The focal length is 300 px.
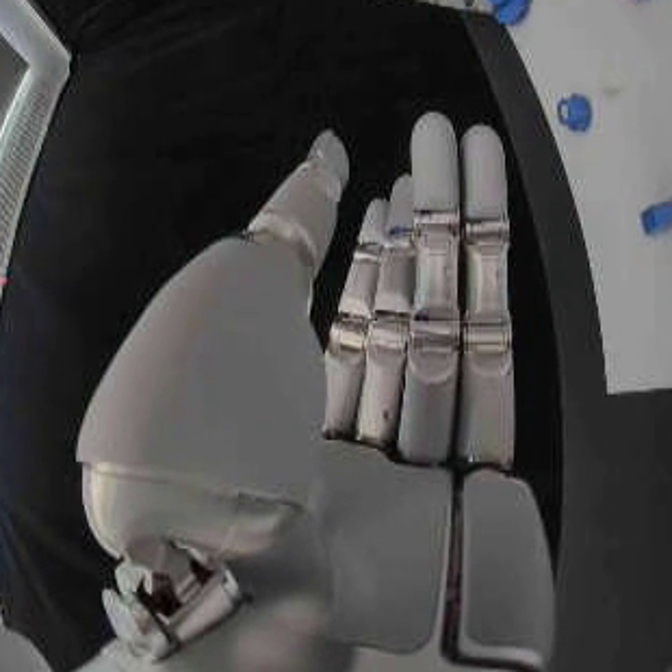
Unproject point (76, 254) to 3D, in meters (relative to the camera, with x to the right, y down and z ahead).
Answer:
(-0.852, -0.182, 0.733)

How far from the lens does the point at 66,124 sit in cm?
86.5

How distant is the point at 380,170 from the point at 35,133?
5.319 feet

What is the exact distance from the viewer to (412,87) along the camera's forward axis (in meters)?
0.663

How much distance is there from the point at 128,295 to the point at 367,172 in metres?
0.681

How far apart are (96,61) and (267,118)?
3.956 feet

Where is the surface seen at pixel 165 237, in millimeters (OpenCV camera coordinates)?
(-458, -203, 702)

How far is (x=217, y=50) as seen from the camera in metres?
0.785

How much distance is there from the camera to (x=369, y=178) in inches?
25.14

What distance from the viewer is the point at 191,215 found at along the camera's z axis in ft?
2.303

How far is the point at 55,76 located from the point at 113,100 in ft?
2.165

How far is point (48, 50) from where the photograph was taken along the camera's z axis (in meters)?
0.783

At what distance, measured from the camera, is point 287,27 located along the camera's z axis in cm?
75.8

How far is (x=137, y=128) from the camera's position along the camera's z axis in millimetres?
782

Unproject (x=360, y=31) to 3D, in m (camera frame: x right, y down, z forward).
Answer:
(0.102, -0.734, 0.717)

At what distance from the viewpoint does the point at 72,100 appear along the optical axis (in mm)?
890

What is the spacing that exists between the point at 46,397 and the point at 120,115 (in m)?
0.874

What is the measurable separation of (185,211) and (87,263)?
1.276ft
